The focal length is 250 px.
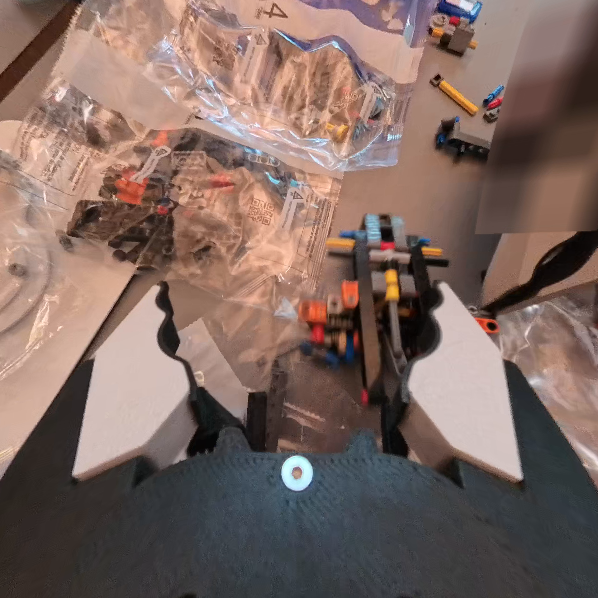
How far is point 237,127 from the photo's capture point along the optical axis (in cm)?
18.4

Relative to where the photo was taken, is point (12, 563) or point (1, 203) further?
point (1, 203)

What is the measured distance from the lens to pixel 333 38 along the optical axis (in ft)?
0.643

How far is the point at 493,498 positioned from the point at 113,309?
0.198 meters

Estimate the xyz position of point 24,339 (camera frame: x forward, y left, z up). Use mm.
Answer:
(153, 168, -25)

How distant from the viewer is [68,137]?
16.7cm

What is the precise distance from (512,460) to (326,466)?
41 mm

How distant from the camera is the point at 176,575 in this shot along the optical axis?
3.8 centimetres

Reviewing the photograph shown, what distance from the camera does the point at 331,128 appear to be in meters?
0.191

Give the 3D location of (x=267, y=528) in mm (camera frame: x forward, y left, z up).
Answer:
(42, 5, -39)

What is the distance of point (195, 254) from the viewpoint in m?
0.165

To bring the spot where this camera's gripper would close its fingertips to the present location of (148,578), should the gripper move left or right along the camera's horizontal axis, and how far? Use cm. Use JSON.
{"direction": "left", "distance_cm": 2.3}

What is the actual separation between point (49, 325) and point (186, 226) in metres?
0.104

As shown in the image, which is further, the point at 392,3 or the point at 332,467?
the point at 392,3

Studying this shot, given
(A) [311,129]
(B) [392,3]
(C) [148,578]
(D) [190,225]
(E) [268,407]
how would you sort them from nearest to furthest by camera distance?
(C) [148,578], (E) [268,407], (D) [190,225], (A) [311,129], (B) [392,3]

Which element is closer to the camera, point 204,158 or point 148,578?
point 148,578

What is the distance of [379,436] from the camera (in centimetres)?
14.7

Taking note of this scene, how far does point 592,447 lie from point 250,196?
0.262 m

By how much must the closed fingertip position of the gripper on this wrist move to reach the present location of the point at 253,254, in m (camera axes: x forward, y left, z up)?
(0.016, 0.031, 0.014)

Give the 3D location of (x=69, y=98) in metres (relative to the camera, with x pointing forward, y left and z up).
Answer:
(0.167, 0.153, 0.133)

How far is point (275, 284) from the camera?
0.546 ft

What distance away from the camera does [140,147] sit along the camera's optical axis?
0.182 metres

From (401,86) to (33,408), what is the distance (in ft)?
1.128

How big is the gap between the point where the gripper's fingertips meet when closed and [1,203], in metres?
0.186

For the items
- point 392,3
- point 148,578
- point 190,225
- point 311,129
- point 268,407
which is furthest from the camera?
point 392,3

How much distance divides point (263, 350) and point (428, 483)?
0.118m

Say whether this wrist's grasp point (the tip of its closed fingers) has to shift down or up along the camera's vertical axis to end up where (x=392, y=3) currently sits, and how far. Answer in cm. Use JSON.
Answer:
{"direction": "up", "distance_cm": 24.6}
